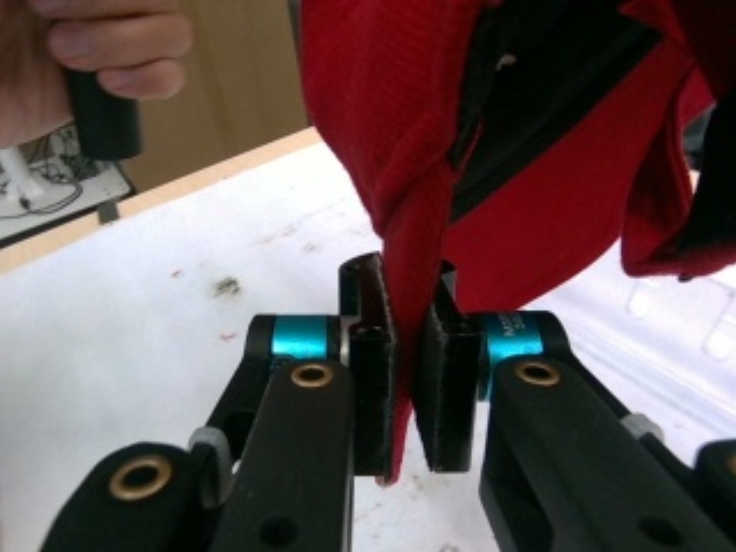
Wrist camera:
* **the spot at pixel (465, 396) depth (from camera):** 0.08 metres
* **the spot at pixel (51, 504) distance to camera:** 0.25 metres
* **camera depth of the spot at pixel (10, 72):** 0.16 metres
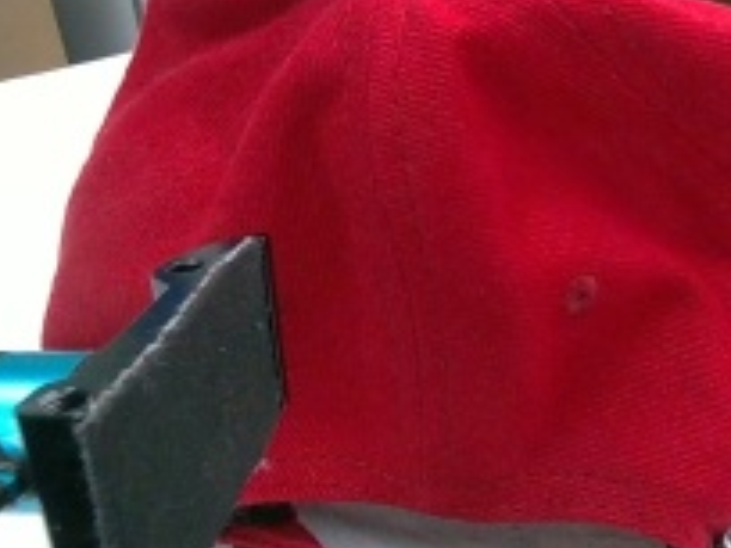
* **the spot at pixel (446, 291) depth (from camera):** 0.13 metres
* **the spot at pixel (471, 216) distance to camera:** 0.12 metres
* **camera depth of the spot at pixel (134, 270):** 0.15 metres
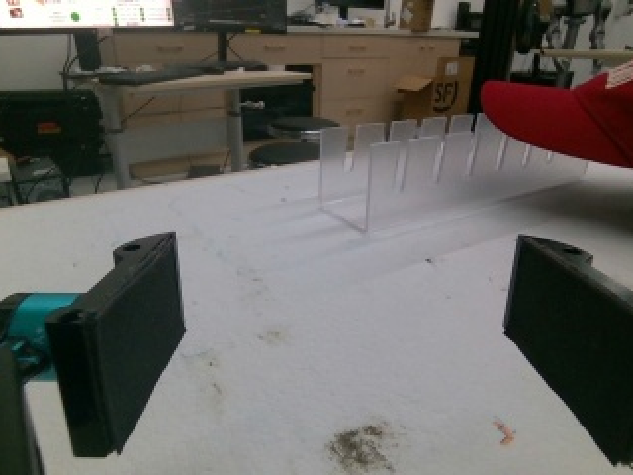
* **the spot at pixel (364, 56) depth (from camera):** 3.01 metres
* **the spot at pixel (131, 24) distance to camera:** 1.53 metres
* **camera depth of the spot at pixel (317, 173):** 0.47 metres
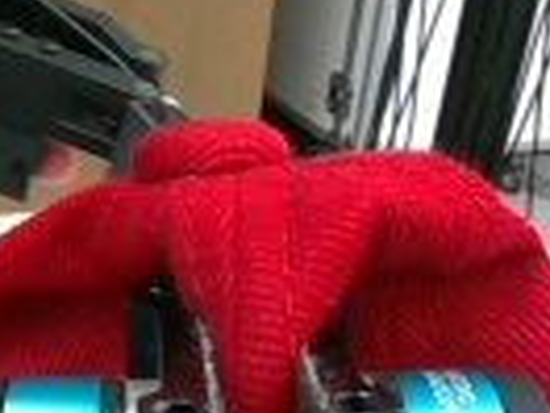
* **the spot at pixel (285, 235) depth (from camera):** 0.09 metres
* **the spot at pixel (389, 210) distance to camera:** 0.10 metres
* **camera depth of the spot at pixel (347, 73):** 2.40 metres
